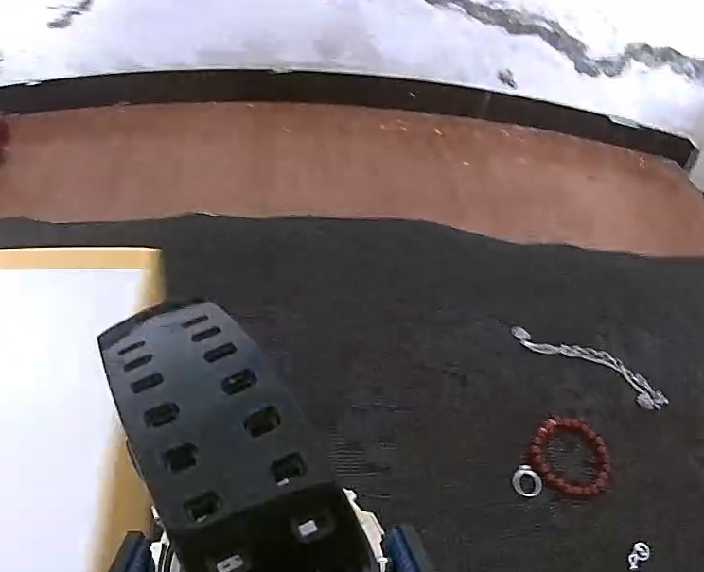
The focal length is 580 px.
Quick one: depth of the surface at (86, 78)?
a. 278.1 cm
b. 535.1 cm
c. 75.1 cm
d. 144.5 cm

d

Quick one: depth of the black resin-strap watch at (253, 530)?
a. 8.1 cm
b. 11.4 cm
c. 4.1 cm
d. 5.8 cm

a

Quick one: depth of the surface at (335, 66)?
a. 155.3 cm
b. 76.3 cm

a

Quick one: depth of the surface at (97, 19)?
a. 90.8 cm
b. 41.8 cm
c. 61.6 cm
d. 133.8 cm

d

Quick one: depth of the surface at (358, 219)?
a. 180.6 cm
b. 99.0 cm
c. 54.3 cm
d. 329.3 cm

c

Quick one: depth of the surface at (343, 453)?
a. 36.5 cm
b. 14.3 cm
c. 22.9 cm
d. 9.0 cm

a

